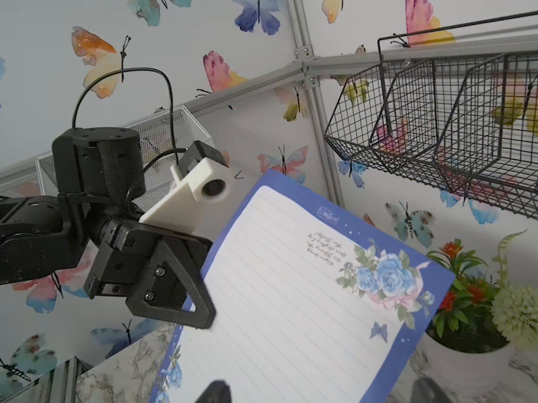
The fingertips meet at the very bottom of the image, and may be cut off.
whats the distance gripper tips -> the potted flower at (488, 304)
A: 0.37 metres
B: 0.22 metres
C: 0.61 metres

A: 0.37 metres

